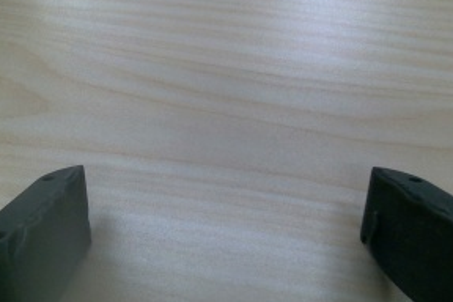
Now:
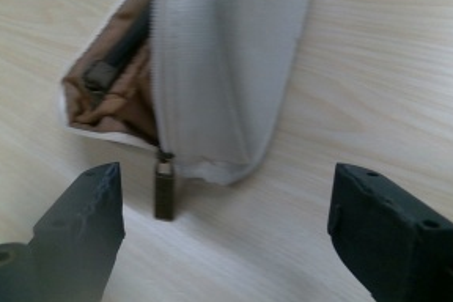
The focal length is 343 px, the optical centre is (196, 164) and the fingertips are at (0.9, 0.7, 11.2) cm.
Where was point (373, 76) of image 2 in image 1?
[73, 32]
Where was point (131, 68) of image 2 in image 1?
out of view
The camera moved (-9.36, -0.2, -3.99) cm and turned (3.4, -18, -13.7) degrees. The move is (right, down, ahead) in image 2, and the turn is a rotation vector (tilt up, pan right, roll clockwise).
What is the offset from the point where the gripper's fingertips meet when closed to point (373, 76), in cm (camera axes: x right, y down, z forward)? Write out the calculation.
Same point in image 1: (73, 32)
Lens distortion: small
With the camera's turn undone = (73, 32) rotated by (-3.4, 18, 13.7) degrees = (216, 49)
Disparity in x = 216 - 373 = -157 px
Pixels from centre = 216 - 196 = 20 px
Depth = (focal length * move right - pixels from centre * move ahead) / disparity = (343 * (-9.36) - 20 * (-3.99)) / (-157) = (-3210.48 - (-79.8)) / (-157) = -3130.68 / (-157) = 19.9 cm
Right of the camera: about 10.4 cm
Down from the camera: about -5.2 cm
From the fingertips = (right, down, depth) - fingertips = (10.4, -5.2, 19.9) - (0.9, 0.7, 11.2) = (9.5, -5.9, 8.7) cm
Would the fingertips close on that exact spot? no
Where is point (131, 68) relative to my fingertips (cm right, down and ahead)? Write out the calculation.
Same point in image 1: out of view, so can't triangulate
Estimated depth: about 16.5 cm
Right of the camera = (x - centre x) * depth / focal length = (131 - 196) * 16.5 / 343 = -3.1 cm
Down from the camera = (y - centre y) * depth / focal length = (68 - 164) * 16.5 / 343 = -4.6 cm
From the fingertips = (right, down, depth) - fingertips = (-3.1, -4.6, 16.5) - (0.9, 0.7, 11.2) = (-4.0, -5.3, 5.3) cm
Would the fingertips close on that exact spot? no
